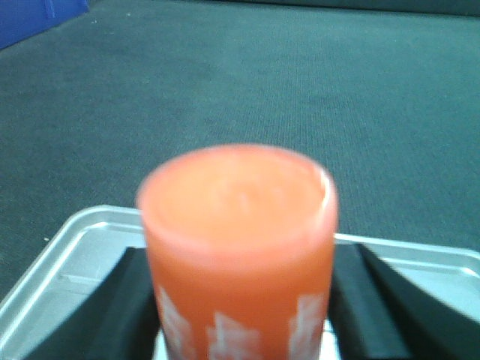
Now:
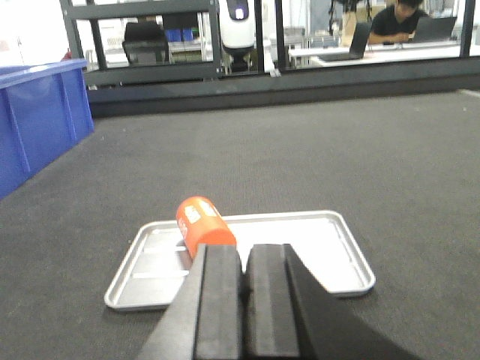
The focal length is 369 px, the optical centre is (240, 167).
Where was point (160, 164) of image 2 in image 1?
[160, 76]
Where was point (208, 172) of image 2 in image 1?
[232, 104]
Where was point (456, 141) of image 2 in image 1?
out of view
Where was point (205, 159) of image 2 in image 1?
[232, 79]
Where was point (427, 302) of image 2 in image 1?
out of view
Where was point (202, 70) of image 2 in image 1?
out of view
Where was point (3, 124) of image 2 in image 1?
out of view
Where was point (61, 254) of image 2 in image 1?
out of view
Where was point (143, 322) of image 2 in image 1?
out of view
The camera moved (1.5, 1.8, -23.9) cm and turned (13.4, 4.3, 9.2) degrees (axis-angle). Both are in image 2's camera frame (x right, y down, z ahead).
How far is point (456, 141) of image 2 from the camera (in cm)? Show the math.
Match in image 1: out of view, so can't triangulate
Depth ≈ 64.8 cm
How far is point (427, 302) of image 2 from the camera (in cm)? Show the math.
Match in image 1: out of view, so can't triangulate
Depth ≈ 30.0 cm
